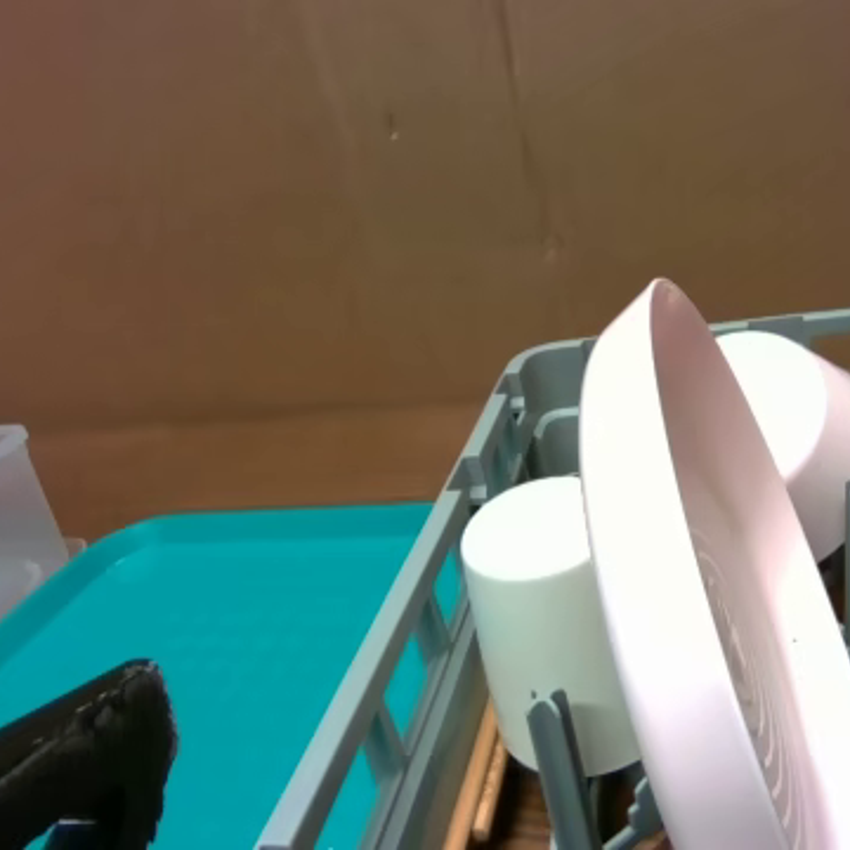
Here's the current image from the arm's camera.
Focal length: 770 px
In the pointing direction, the distance still to close between the jaws and the white bowl seen at column 813, row 412 is 21.8 centimetres.
The distance separating the small white cup seen at column 537, row 600 from the fingertips is 14.9 centimetres.
The arm's lateral step to align the jaws with the white bowl seen at column 813, row 412 is 11.4 centimetres to the right.
